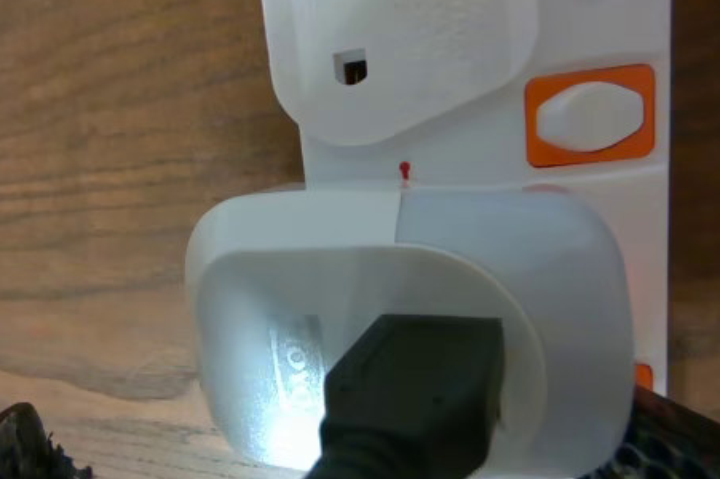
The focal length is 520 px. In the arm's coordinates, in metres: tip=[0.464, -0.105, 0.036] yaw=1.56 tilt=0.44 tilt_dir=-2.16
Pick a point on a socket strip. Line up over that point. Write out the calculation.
Socket strip: at (612, 21)
Where the gripper would land: (286, 432)
Error right in the image: about 0.048 m
Error up in the image: about 0.073 m
Image right, in the arm's axes = (cos(yaw), sin(yaw)) = (cos(1.56), sin(1.56)) = (0.011, 1.000)
Image up, in the arm's axes = (-sin(yaw), cos(yaw)) = (-1.000, 0.011)
Move = error right * image right + error up * image up = 0.048 * (0.011, 1.000) + 0.073 * (-1.000, 0.011) = (-0.072, 0.049) m
Target = tip + move = (0.464, -0.105) + (-0.072, 0.049) = (0.392, -0.056) m
Length of the move = sqrt((-0.072)^2 + 0.049^2) = 0.087 m
Lined up before the move (within 0.02 m)? 0.087 >= 0.02, so no
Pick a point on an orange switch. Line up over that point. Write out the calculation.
Orange switch: at (591, 117)
Where the gripper would land: (286, 432)
Error right in the image: about 0.046 m
Error up in the image: about 0.058 m
Image right, in the arm's axes = (cos(yaw), sin(yaw)) = (cos(1.56), sin(1.56)) = (0.011, 1.000)
Image up, in the arm's axes = (-sin(yaw), cos(yaw)) = (-1.000, 0.011)
Move = error right * image right + error up * image up = 0.046 * (0.011, 1.000) + 0.058 * (-1.000, 0.011) = (-0.057, 0.047) m
Target = tip + move = (0.464, -0.105) + (-0.057, 0.047) = (0.407, -0.058) m
Length of the move = sqrt((-0.057)^2 + 0.047^2) = 0.074 m
Lined up before the move (within 0.02 m)? 0.074 >= 0.02, so no
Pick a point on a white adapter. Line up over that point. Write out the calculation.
White adapter: at (403, 308)
Where the gripper would land: (286, 432)
Error right in the image: about 0.022 m
Error up in the image: about 0.030 m
Image right, in the arm's axes = (cos(yaw), sin(yaw)) = (cos(1.56), sin(1.56)) = (0.011, 1.000)
Image up, in the arm's axes = (-sin(yaw), cos(yaw)) = (-1.000, 0.011)
Move = error right * image right + error up * image up = 0.022 * (0.011, 1.000) + 0.030 * (-1.000, 0.011) = (-0.030, 0.022) m
Target = tip + move = (0.464, -0.105) + (-0.030, 0.022) = (0.434, -0.083) m
Length of the move = sqrt((-0.030)^2 + 0.022^2) = 0.037 m
Lined up before the move (within 0.02 m)? 0.037 >= 0.02, so no
